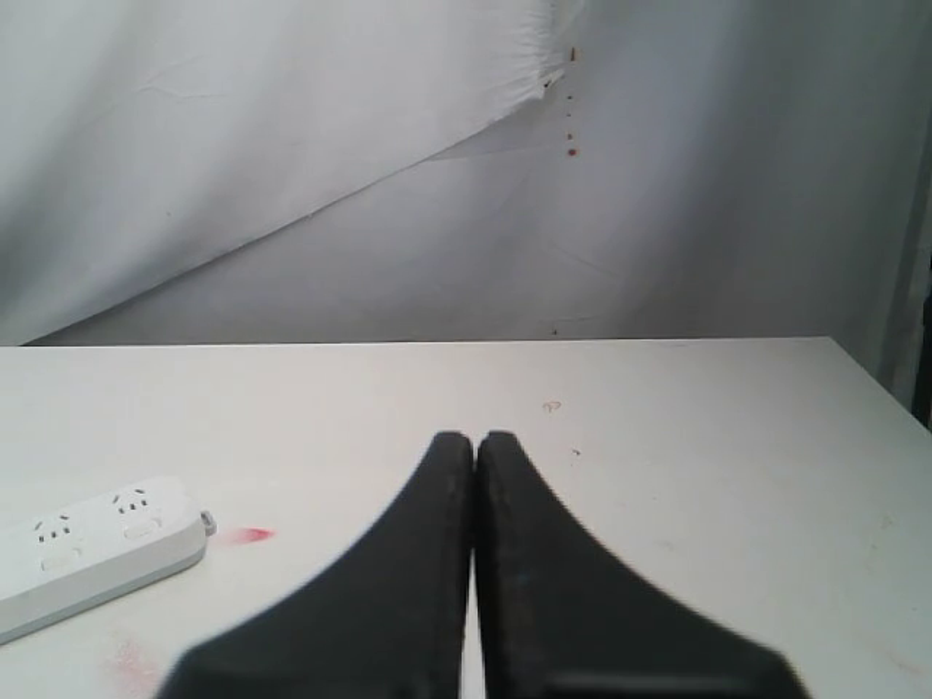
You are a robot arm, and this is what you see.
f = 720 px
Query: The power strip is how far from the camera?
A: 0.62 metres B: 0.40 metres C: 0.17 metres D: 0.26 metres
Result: B: 0.40 metres
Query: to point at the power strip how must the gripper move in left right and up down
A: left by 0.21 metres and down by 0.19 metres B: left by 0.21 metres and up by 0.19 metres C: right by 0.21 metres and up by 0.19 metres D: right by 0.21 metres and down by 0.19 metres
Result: A: left by 0.21 metres and down by 0.19 metres
